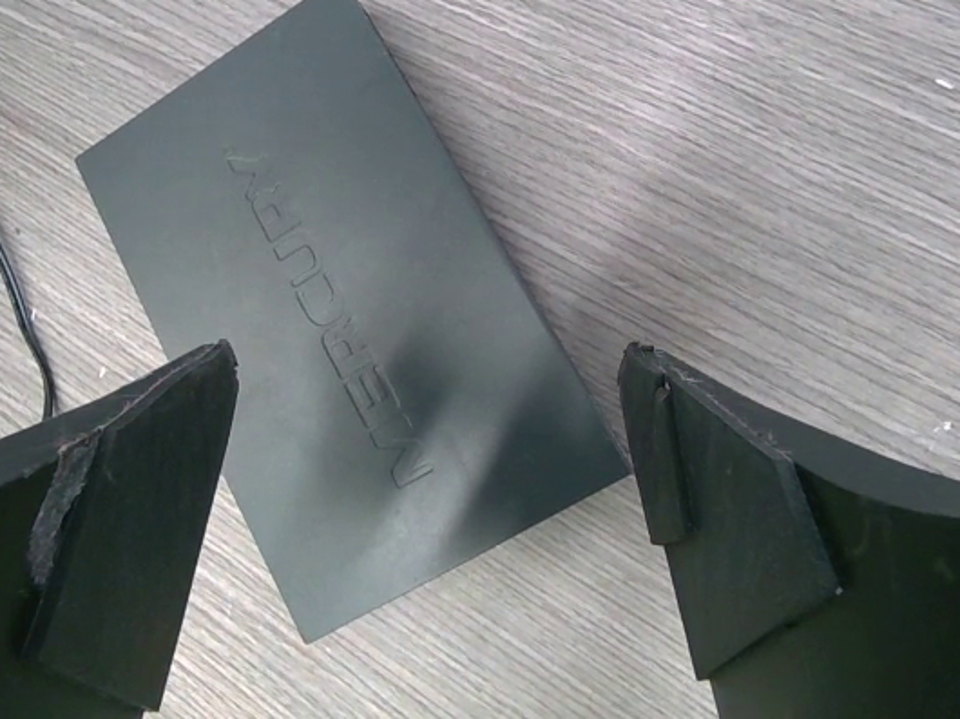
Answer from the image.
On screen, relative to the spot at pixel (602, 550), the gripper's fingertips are higher.
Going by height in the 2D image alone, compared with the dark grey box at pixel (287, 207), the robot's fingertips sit lower.
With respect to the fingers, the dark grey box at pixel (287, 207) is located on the left.
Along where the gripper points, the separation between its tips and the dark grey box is 62 millimeters.
